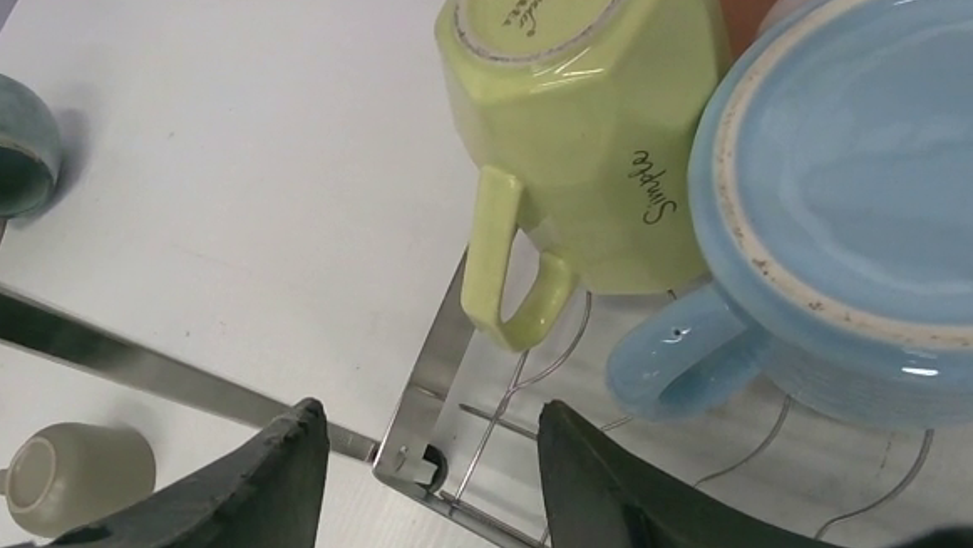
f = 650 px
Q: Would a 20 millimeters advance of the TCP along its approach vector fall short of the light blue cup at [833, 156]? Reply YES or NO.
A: YES
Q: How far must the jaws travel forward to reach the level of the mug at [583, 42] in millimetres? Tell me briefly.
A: I'd say 65 millimeters.
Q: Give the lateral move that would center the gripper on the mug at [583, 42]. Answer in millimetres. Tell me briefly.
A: Approximately 34 millimeters to the right.
